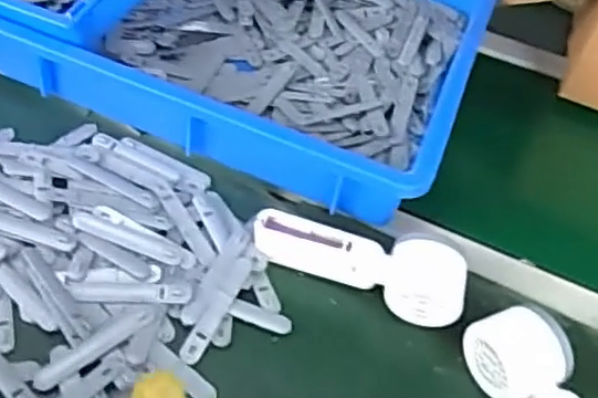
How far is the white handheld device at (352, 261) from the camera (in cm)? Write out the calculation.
Opposite edges: (255, 246), (466, 288)
True span ~ 17.8 cm
Apparent span = sqrt((466 - 255)**2 + (288 - 246)**2) = 215 px
Focal length ~ 690 px
Depth = focal length * true span / apparent span = 690 * 17.8 / 215 = 57.1 cm
